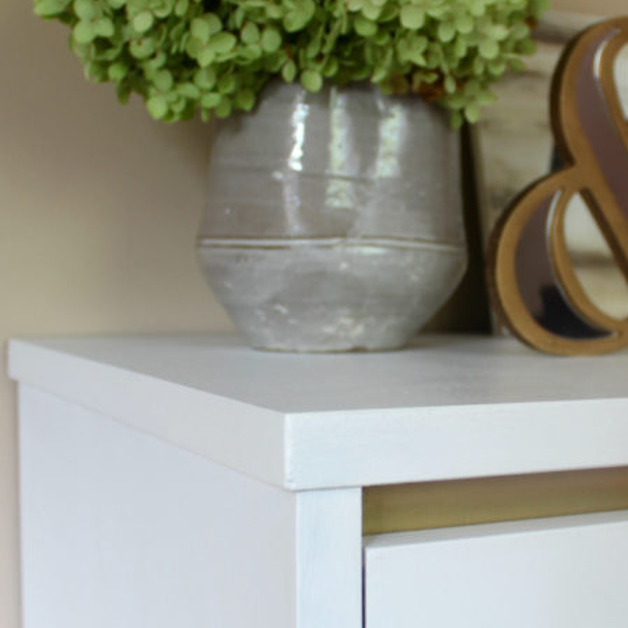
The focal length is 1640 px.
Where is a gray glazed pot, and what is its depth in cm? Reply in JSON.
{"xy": [334, 217], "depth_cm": 89.4}
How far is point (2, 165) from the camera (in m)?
1.03
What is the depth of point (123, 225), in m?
1.07
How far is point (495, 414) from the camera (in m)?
0.70
